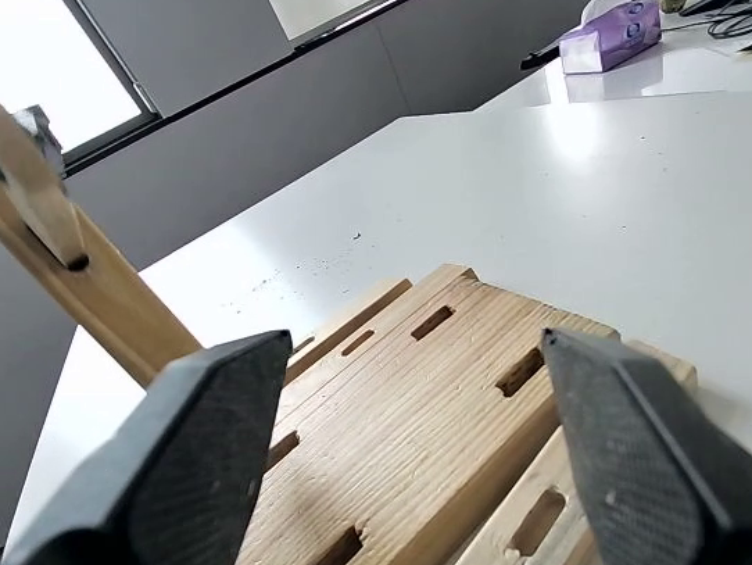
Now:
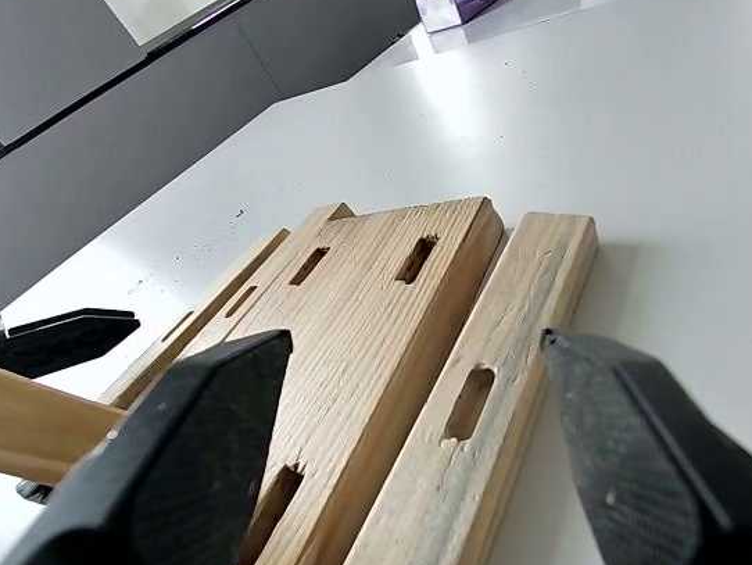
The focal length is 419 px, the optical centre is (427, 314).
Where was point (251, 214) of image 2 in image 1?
[366, 241]
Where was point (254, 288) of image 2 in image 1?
[372, 332]
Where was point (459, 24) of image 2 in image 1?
[600, 71]
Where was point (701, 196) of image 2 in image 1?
out of view
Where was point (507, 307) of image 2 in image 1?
hidden
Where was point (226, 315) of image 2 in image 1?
[343, 353]
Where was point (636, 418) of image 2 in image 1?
on the gripper
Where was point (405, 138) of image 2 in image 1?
[522, 197]
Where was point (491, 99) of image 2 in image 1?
[616, 176]
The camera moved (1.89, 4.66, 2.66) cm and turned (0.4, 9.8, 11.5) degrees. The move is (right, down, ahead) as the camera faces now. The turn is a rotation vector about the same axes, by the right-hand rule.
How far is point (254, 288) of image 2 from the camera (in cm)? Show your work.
Same point in image 1: (372, 332)
Lens distortion: small
Without the rotation = (372, 332) rotated by (-0.4, -9.8, -11.5) degrees = (302, 354)
Shift in y = 354 - 288 = 66 px
Pixels from centre = 354 - 314 = 40 px
Depth = (focal length * move down - pixels from centre * move ahead) / shift = (419 * 4.66 - 40 * 2.66) / 66 = (1952.54 - 106.4) / 66 = 1846.14 / 66 = 28.0 cm
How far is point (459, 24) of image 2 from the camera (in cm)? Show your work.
Same point in image 1: (600, 71)
Lens distortion: small
Without the rotation = (600, 71) rotated by (-0.4, -9.8, -11.5) degrees = (473, 64)
Shift in y = 64 - 24 = 40 px
Pixels from centre = 64 - 314 = -250 px
Depth = (focal length * move down - pixels from centre * move ahead) / shift = (419 * 4.66 - (-250) * 2.66) / 40 = (1952.54 - (-665)) / 40 = 2617.54 / 40 = 65.4 cm
